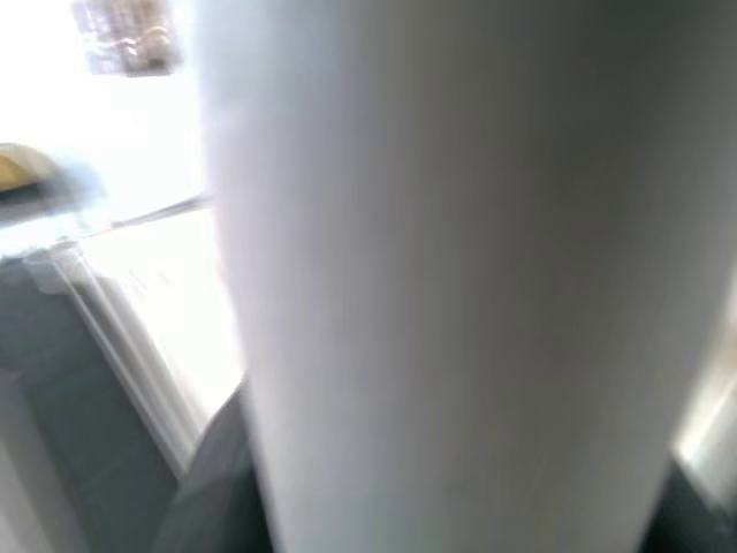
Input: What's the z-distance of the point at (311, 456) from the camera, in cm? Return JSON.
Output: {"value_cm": 6}
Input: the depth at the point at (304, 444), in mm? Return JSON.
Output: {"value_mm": 63}
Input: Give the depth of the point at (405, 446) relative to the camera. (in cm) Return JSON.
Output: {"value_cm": 6}
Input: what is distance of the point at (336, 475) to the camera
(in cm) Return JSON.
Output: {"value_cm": 6}
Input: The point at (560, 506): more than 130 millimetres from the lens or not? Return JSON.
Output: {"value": false}
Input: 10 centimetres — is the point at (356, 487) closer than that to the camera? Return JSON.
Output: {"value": true}
